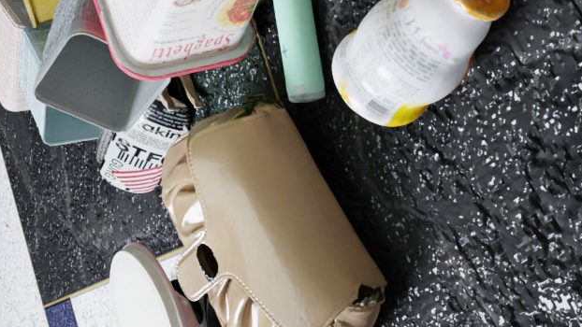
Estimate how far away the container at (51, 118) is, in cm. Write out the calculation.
Edge pixels: (24, 29), (82, 142)
Physical span ≈ 13.6 cm
Apparent span = sqrt((82 - 24)^2 + (142 - 29)^2) = 127 px
Focal length ≈ 860 px
Depth = focal length * physical span / apparent span = 860 * 13.6 / 127 = 92.1 cm
